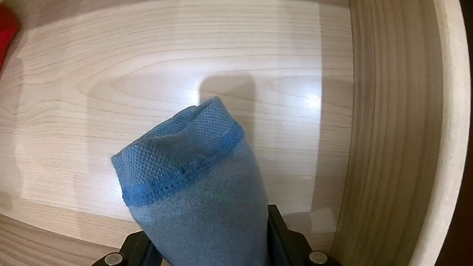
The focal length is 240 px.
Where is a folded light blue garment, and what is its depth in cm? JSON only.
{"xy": [200, 198], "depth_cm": 8.2}
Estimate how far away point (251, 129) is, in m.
0.138
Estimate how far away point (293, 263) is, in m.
0.079
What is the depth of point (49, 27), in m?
0.128
